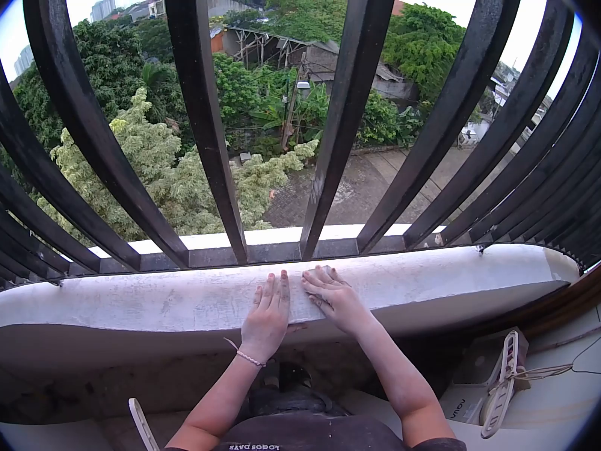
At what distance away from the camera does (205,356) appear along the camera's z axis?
1.679 metres

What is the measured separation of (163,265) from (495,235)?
0.838 meters

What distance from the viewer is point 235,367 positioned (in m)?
0.345

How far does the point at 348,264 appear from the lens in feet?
1.633

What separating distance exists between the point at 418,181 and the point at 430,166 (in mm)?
30

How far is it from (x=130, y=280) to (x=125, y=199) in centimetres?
34.4

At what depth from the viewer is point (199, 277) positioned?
0.449 metres

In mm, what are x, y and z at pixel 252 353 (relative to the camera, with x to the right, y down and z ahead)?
(-85, 230, 364)

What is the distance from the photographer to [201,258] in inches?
15.61

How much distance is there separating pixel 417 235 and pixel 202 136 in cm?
40.5

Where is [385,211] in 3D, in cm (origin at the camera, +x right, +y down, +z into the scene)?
(12.6, -2.1, 32.9)

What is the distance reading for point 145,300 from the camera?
0.398m

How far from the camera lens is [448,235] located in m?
0.457

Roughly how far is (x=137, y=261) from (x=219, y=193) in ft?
0.970

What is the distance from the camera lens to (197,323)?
0.393 m

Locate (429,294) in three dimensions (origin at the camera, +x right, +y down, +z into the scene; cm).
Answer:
(31.2, 16.6, 47.7)

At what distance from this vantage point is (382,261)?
51.3cm
